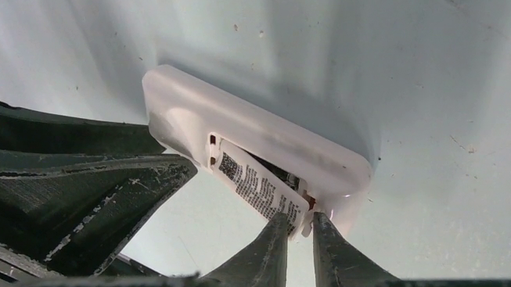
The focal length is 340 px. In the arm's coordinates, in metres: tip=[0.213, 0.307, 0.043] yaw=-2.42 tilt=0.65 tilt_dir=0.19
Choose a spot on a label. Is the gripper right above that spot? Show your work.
Label: pixel (265, 191)
Spot straight below the gripper: (300, 219)
Offset right in the image: about -0.018 m
Offset up in the image: about 0.009 m
Image right, in the arm's axes = (cos(yaw), sin(yaw)) = (cos(-2.42), sin(-2.42)) = (-0.751, -0.661)
Image up, in the arm's axes = (-sin(yaw), cos(yaw)) = (0.661, -0.751)
Move = offset right * image right + offset up * image up = -0.018 * (-0.751, -0.661) + 0.009 * (0.661, -0.751) = (0.019, 0.005) m
Target = tip + move = (0.213, 0.307) + (0.019, 0.005) = (0.232, 0.312) m
Length of the move = sqrt(0.019^2 + 0.005^2) = 0.01965 m
Lined up (within 0.02 m)? 0.01965 < 0.02, so yes
